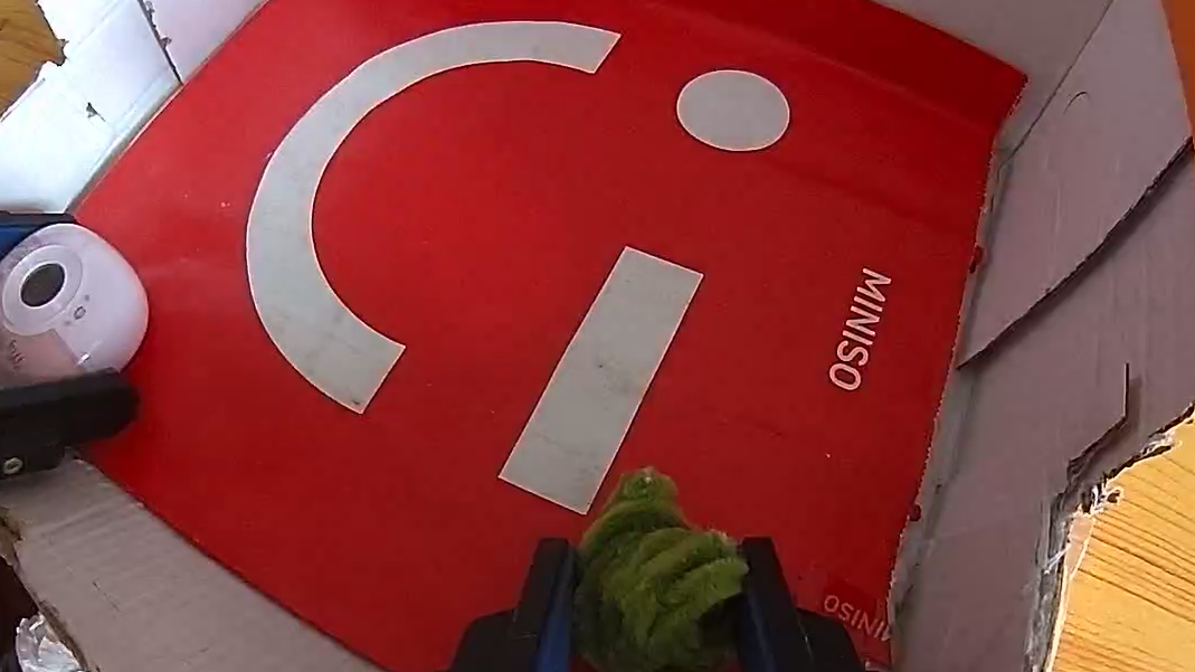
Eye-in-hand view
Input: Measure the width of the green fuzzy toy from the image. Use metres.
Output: 0.032 m
